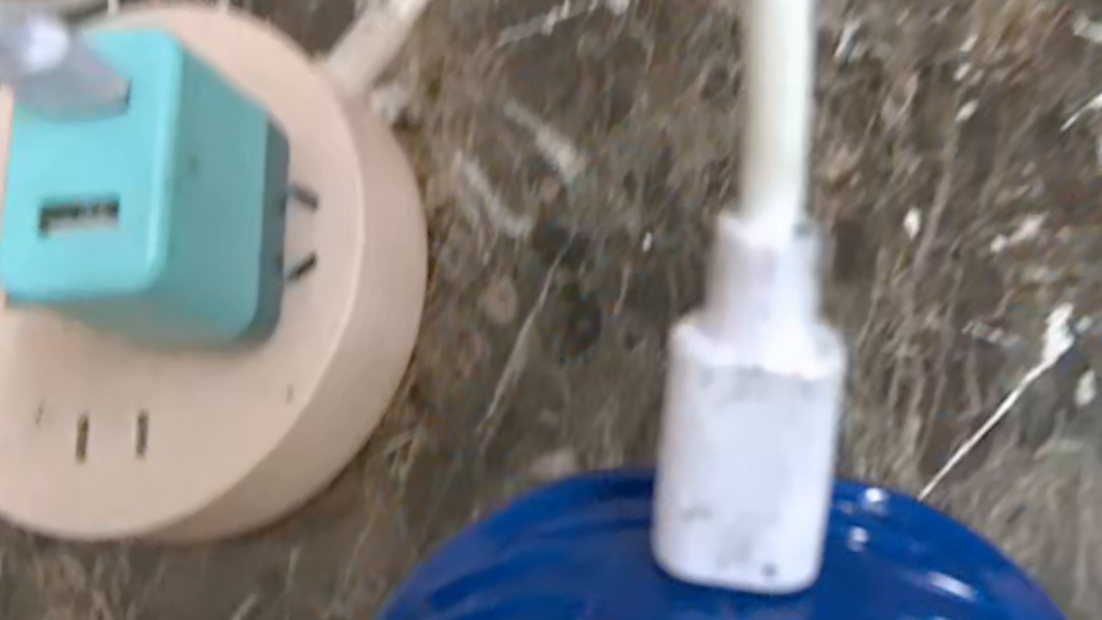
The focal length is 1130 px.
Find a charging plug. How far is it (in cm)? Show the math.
Location: (150, 192)
Edge pixels: (5, 174), (287, 202)
Size in pixels = sqrt((287 - 5)**2 + (202 - 174)**2) = 283 px
Real size ~ 4.5 cm
Distance = focal length * real size / size in pixels = 1130 * 4.5 / 283 = 18.0 cm
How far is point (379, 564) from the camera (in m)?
0.227
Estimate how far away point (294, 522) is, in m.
0.232
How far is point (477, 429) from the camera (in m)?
0.230
